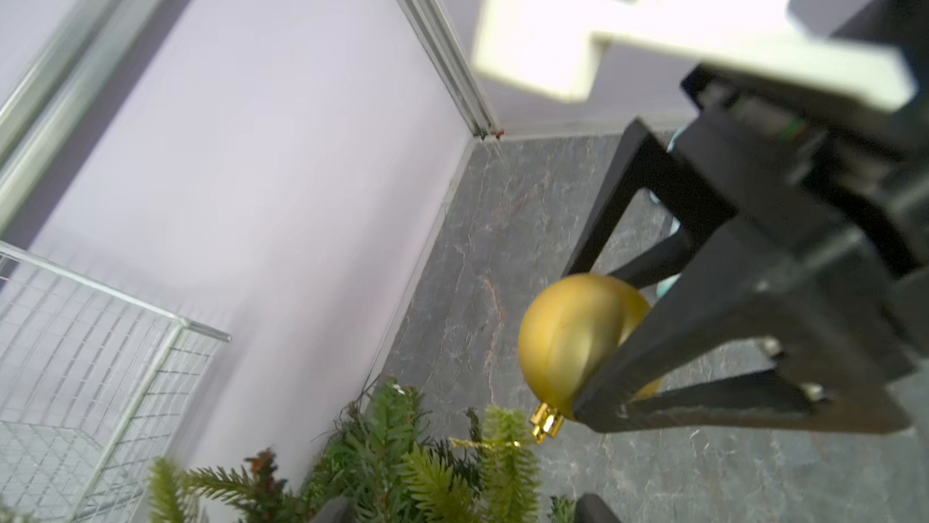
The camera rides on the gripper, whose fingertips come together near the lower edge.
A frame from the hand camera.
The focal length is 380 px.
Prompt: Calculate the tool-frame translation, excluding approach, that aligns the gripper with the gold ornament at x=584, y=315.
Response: right by 4.4 cm, then up by 2.6 cm

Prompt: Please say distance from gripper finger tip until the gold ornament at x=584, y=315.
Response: approx 7.4 cm

